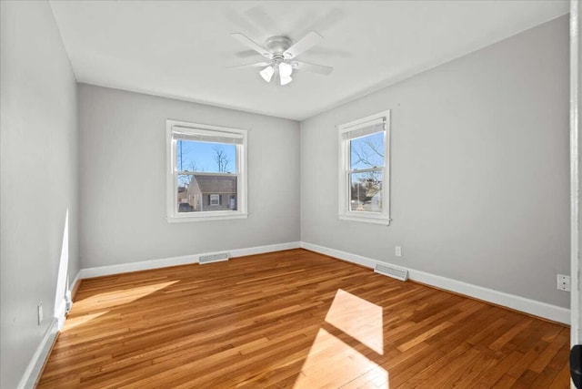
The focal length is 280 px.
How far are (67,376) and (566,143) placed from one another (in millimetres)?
3939

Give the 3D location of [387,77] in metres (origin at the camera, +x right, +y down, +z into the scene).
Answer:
(1.21, -1.45, 3.53)

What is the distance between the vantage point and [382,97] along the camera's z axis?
387 centimetres

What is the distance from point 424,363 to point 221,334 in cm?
145

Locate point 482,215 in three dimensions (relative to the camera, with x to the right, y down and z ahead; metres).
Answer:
(1.91, 0.21, 2.82)

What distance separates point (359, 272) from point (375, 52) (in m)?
2.68

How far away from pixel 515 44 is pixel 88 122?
190 inches

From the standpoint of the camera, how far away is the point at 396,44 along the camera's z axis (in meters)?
2.76

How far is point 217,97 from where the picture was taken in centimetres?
424

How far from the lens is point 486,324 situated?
7.62ft

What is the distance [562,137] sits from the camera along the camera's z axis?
2314 mm

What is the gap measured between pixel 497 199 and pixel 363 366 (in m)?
2.05

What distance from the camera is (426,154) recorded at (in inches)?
131

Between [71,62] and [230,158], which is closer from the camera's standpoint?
[71,62]

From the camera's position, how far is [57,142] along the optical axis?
239cm

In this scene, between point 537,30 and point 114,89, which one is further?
point 114,89

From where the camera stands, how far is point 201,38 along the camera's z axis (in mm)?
2670

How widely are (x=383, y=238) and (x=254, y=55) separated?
2791 mm

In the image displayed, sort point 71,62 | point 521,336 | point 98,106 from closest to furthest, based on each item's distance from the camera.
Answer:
point 521,336 < point 71,62 < point 98,106

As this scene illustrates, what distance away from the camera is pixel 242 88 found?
3885 millimetres

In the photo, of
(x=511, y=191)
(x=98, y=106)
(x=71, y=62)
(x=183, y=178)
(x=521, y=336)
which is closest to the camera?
(x=521, y=336)

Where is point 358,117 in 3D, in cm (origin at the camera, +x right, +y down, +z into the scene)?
(102, -115, 425)

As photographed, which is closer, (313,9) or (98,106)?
(313,9)
